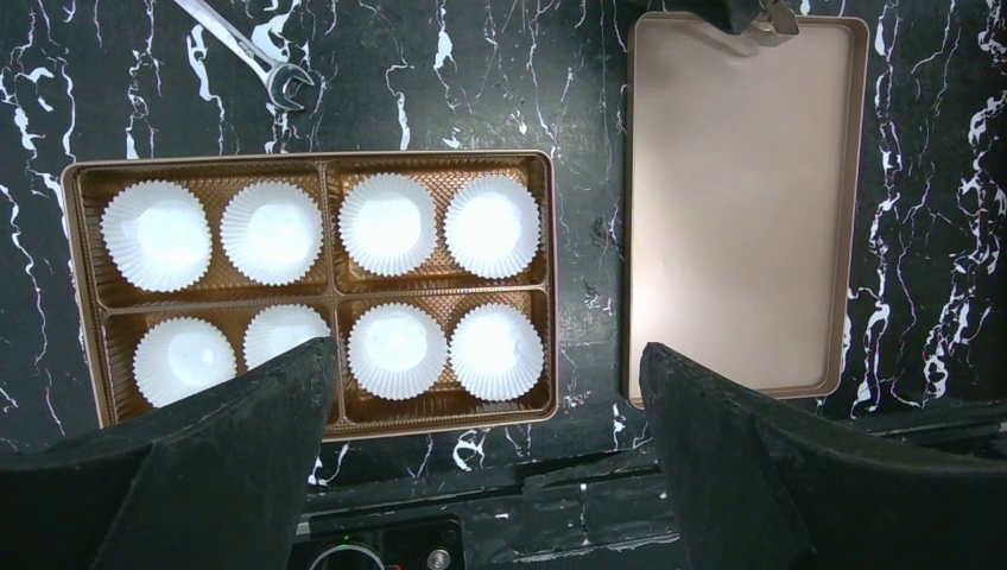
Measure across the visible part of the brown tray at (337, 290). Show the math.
Physical size ~ 32.2 cm
Edges: (79, 305), (556, 289)
Size in the image = sqrt((556 - 79)**2 + (305 - 289)**2) = 477 px
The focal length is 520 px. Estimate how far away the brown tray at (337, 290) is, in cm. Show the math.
Distance from the camera = focal length * physical size / size in the image = 520 * 32.2 / 477 = 35.1 cm
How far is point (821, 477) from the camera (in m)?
0.067
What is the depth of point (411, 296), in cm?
38.4
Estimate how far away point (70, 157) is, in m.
0.369
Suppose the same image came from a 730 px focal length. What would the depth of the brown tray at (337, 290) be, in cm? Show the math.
Distance from the camera = focal length * physical size / size in the image = 730 * 32.2 / 477 = 49.3 cm
